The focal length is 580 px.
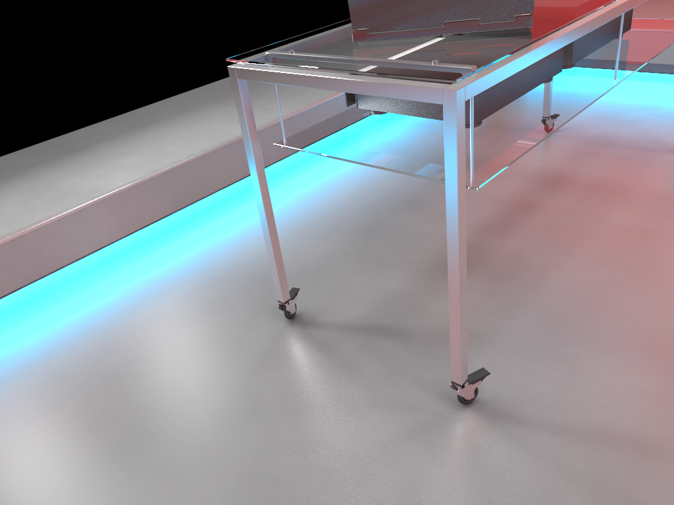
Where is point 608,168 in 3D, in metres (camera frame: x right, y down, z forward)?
(0.98, -0.30, 2.11)

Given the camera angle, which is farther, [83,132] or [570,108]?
[83,132]

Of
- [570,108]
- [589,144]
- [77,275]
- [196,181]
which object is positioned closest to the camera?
[570,108]

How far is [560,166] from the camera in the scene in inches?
85.8

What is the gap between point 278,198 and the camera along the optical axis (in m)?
2.24

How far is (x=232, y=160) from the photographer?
2139mm

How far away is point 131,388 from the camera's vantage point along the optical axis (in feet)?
4.61

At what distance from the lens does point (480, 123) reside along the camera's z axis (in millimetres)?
1282

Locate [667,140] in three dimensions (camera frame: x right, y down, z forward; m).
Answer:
(1.28, -0.43, 2.26)

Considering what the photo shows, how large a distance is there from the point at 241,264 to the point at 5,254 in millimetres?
663

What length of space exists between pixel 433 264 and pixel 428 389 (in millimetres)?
513

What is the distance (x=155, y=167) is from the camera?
1.98 m

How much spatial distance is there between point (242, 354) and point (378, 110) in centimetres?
69

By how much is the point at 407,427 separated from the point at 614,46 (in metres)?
1.29

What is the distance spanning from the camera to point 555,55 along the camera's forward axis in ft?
4.76

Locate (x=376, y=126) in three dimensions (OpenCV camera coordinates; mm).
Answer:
(93, -295, 1364)

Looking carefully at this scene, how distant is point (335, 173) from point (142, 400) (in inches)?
51.1

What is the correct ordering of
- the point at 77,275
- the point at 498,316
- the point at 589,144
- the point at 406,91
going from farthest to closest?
the point at 589,144, the point at 77,275, the point at 498,316, the point at 406,91

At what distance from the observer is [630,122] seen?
2464mm

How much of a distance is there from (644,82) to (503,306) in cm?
202

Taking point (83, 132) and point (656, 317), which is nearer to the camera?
point (656, 317)

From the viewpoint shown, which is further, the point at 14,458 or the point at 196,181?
the point at 196,181

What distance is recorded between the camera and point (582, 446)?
3.63ft
